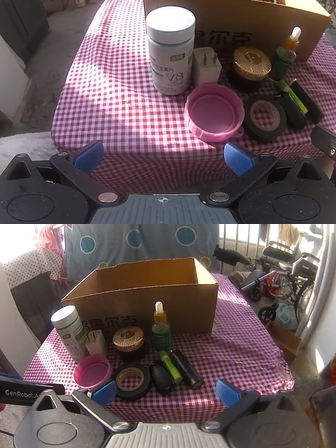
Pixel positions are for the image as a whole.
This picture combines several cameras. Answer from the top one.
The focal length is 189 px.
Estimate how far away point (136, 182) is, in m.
0.27
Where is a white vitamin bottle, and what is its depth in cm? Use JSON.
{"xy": [170, 51], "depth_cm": 18.0}
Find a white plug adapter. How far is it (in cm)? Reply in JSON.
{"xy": [206, 66], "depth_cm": 21.1}
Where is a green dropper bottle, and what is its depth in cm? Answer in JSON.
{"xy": [285, 56], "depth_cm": 21.2}
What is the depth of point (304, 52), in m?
0.26
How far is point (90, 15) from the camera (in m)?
1.18
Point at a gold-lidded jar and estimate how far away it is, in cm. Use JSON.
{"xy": [252, 65], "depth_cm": 21.4}
